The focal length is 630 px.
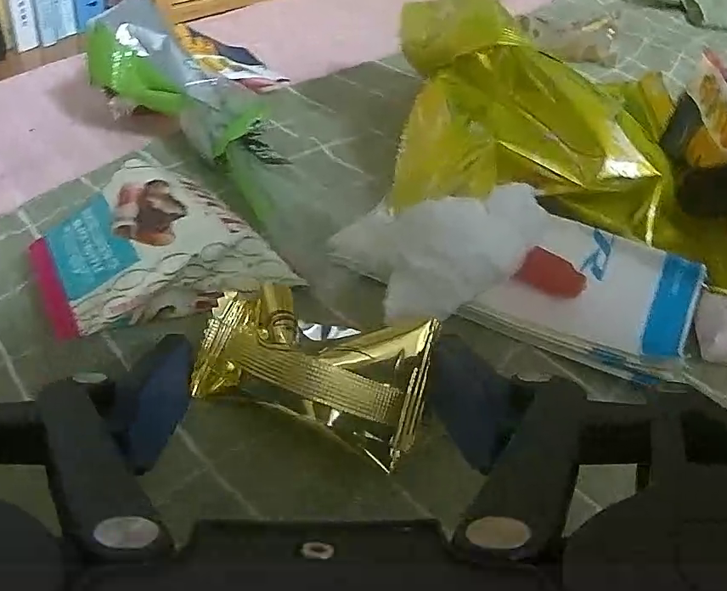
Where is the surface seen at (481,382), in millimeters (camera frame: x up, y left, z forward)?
(-16, -21, 111)

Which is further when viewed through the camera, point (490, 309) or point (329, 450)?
point (490, 309)

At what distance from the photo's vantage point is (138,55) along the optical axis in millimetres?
235

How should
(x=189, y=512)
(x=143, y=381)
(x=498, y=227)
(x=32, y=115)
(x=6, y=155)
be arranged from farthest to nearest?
(x=32, y=115), (x=6, y=155), (x=498, y=227), (x=189, y=512), (x=143, y=381)

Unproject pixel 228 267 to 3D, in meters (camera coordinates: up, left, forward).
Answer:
(0.008, 0.039, 0.181)

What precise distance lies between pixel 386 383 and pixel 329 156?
134 millimetres

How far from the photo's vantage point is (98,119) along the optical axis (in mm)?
271

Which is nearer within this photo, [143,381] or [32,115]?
[143,381]

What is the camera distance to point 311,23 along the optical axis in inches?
15.07

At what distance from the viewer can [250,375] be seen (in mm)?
152

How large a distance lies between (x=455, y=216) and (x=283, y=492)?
0.279 feet

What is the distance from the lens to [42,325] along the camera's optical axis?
0.17 m

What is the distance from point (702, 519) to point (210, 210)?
155 mm

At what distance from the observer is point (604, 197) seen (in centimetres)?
20.9

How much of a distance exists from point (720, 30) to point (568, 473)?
0.54 metres

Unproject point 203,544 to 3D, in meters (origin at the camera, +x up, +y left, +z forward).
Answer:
(-0.027, 0.016, 0.062)

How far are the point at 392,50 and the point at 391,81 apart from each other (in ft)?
0.14

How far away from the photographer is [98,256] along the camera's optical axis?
16.4 cm

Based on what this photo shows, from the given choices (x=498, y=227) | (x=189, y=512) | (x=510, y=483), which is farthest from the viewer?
(x=498, y=227)

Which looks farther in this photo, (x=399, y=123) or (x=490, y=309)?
(x=399, y=123)

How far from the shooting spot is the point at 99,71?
236mm

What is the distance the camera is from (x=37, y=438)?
0.09m

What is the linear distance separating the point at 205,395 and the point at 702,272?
0.523 feet
